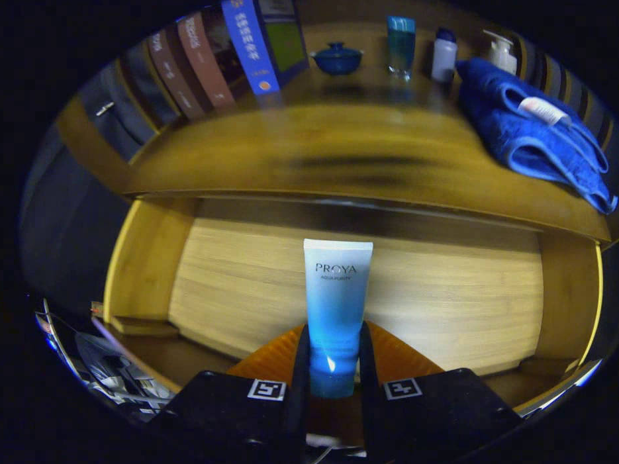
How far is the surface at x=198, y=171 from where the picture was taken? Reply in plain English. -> From the lens, the surface at x=198, y=171 is about 160 millimeters away.
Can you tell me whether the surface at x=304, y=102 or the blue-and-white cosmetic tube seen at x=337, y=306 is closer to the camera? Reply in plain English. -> Of the blue-and-white cosmetic tube seen at x=337, y=306 and the surface at x=304, y=102, the one nearer the lens is the blue-and-white cosmetic tube seen at x=337, y=306.
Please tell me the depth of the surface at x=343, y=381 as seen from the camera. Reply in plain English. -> From the look of it, the surface at x=343, y=381 is 107 millimeters from the camera.
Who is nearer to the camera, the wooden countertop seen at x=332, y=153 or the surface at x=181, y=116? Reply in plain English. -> Of the two, the wooden countertop seen at x=332, y=153 and the surface at x=181, y=116, the one nearest the camera is the wooden countertop seen at x=332, y=153.
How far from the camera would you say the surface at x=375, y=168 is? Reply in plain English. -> From the viewpoint of this photo, the surface at x=375, y=168 is 127 millimeters away.
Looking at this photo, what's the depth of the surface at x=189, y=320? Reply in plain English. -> Relative to the camera, the surface at x=189, y=320 sits at a depth of 220 millimeters.
